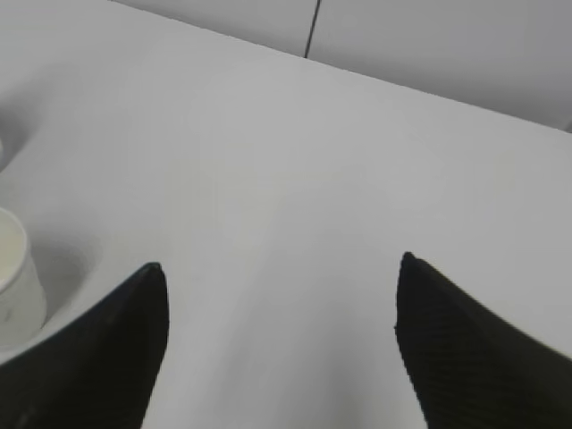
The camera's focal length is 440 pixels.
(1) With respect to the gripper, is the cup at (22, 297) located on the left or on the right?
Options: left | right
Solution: left
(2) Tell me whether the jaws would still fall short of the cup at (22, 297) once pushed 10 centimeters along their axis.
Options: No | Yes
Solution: Yes
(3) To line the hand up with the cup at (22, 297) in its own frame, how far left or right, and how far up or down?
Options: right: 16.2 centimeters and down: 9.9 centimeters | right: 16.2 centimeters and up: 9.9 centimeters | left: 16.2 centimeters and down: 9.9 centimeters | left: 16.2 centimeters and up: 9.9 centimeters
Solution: left: 16.2 centimeters and down: 9.9 centimeters
